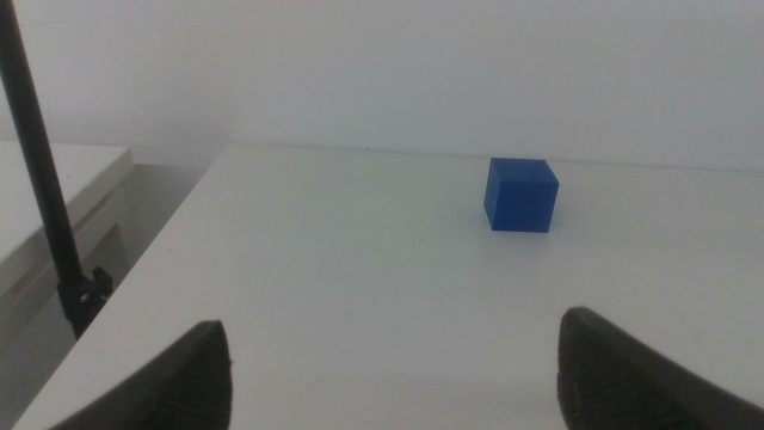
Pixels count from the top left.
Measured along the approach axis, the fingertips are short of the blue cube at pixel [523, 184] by 13 inches.
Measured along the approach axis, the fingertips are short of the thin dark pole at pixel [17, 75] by 12 inches.
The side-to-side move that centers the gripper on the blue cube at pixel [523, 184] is 5 inches right.
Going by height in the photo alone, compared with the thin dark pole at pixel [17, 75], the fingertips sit lower.
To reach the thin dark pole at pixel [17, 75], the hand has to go left.
